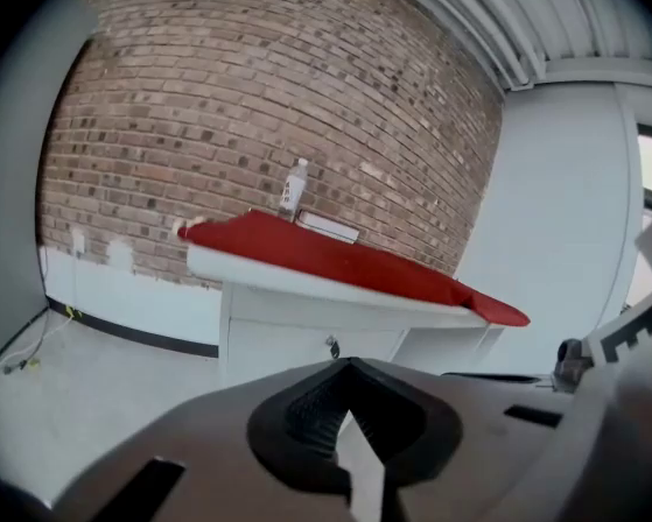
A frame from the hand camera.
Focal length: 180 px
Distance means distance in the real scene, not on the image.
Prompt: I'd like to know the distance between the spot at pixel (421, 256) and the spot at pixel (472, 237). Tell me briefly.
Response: Close to 54.9 cm.

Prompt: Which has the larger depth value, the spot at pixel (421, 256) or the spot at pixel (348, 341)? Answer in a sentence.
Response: The spot at pixel (421, 256), it's more distant.

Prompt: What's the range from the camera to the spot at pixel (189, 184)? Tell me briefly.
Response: Somewhere near 57.8 cm.

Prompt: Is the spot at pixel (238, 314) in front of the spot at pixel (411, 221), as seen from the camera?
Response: Yep

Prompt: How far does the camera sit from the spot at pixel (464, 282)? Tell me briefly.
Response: 108.0 cm.

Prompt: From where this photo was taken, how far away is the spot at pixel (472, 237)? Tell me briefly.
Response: Maybe 109.2 cm.

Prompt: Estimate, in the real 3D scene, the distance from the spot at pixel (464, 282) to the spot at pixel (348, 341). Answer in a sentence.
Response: I get 128.8 cm.

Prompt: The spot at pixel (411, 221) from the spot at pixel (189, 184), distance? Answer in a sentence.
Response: I'd say 106.3 cm.

